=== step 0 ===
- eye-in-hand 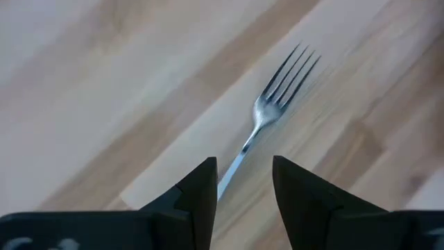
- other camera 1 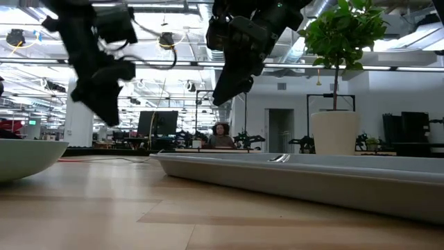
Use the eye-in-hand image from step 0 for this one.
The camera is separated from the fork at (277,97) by 19.3 centimetres.
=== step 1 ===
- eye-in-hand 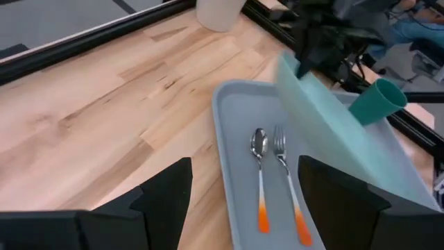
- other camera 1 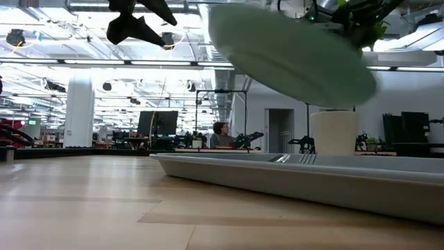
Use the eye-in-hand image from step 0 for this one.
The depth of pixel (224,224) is 18.1 centimetres.
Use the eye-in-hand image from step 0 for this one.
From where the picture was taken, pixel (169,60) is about 19.2 centimetres away.
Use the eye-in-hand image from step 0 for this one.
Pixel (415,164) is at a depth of 19.4 centimetres.
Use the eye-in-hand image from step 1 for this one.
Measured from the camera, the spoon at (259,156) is 40.0 centimetres away.
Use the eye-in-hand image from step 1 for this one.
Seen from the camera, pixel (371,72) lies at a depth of 69.2 centimetres.
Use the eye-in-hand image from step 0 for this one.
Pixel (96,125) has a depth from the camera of 18.4 centimetres.
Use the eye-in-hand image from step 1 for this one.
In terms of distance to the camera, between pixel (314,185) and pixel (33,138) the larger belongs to pixel (33,138).
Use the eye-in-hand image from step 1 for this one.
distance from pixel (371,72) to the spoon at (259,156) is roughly 54.1 centimetres
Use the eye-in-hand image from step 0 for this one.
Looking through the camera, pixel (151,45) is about 19.2 centimetres away.
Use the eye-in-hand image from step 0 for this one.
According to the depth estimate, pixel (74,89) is 18.6 centimetres from the camera.
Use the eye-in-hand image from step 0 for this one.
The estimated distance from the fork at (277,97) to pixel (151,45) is 11.8 centimetres.
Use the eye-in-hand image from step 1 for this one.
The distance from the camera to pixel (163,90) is 41.7 centimetres.
